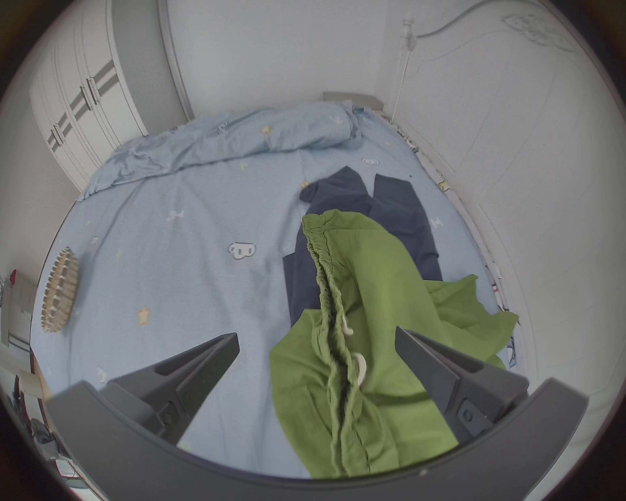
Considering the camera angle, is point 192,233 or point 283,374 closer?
point 283,374

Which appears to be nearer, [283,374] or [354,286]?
[283,374]

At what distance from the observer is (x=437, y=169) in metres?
0.45

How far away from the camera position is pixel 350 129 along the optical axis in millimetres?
453

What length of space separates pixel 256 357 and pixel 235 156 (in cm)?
53.2

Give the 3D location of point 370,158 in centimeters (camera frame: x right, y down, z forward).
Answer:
(17.5, -28.0, 45.7)

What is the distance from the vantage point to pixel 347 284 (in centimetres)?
23.5

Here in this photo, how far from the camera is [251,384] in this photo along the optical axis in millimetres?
185

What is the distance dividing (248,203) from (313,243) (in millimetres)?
219

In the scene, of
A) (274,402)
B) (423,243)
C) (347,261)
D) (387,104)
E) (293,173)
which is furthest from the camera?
(387,104)

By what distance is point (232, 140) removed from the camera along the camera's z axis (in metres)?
0.45

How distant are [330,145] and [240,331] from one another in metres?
0.53

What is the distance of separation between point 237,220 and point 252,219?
0.108 feet

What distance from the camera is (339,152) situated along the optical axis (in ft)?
1.53

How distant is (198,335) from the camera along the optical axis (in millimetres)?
215

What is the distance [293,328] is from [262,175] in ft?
1.21

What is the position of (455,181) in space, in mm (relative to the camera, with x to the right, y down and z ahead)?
(431, -208, 388)

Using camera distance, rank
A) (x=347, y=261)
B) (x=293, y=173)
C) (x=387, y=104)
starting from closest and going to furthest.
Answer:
(x=347, y=261) < (x=293, y=173) < (x=387, y=104)

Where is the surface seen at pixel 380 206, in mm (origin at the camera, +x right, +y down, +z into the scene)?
(136, -87, 314)

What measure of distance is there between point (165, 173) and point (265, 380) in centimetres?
67.8

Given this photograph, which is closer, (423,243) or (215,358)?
(215,358)

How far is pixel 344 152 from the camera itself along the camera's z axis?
0.47m

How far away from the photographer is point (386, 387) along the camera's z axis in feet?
0.51
